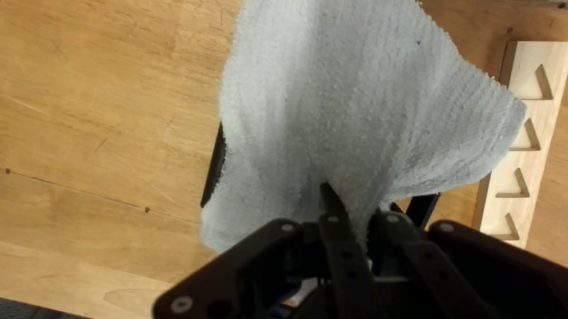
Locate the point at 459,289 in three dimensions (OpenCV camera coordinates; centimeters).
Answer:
(4.2, 3.1, 7.9)

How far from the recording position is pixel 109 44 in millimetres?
285

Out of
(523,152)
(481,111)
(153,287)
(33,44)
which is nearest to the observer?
(481,111)

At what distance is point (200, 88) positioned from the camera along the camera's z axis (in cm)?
29.8

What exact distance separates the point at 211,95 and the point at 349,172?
0.194m

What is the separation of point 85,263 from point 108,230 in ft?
0.158

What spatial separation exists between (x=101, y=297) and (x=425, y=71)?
0.388 m

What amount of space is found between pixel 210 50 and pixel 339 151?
7.64 inches

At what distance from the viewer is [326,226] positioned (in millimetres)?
114

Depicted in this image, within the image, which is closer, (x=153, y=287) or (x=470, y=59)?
(x=470, y=59)

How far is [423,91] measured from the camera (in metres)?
0.139

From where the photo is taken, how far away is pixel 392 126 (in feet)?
0.460

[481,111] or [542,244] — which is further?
[542,244]

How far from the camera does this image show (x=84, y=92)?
296 mm

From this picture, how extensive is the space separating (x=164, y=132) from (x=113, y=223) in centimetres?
11.3

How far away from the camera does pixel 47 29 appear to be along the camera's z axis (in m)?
0.280

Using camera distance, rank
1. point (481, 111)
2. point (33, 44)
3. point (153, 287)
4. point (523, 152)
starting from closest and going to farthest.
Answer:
point (481, 111) < point (33, 44) < point (523, 152) < point (153, 287)

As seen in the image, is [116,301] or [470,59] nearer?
[470,59]

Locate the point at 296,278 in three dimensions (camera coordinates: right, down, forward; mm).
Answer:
(4, 42, 117)

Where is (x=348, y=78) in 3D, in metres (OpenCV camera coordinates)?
(0.027, -0.036, 0.140)

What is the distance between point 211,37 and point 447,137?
221 mm

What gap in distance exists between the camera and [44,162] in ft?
1.024

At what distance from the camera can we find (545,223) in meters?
0.351
